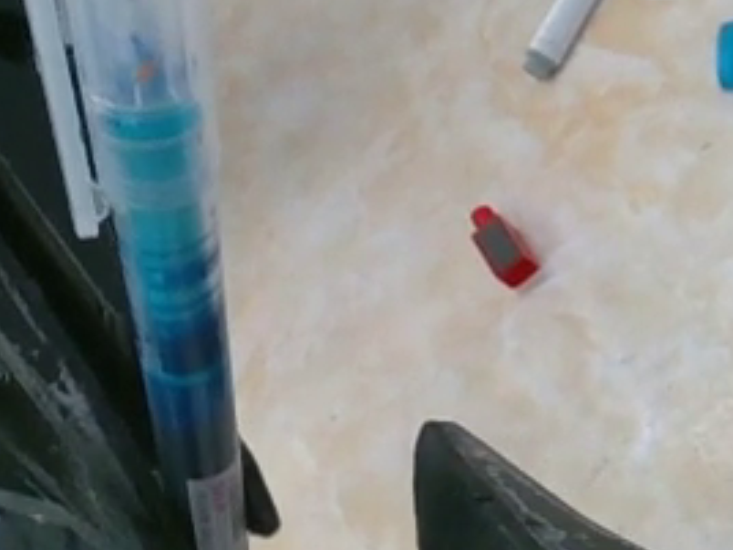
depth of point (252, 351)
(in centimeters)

about 50.3 centimetres

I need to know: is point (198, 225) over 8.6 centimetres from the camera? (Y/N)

Y

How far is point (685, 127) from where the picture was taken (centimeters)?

about 42.0 centimetres

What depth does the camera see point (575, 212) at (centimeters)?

about 43.2 centimetres

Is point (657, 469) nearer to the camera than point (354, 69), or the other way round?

point (657, 469)

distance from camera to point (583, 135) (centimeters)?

about 44.4 centimetres

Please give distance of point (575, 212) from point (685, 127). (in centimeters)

about 4.6 centimetres

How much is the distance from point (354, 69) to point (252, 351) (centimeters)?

about 13.7 centimetres

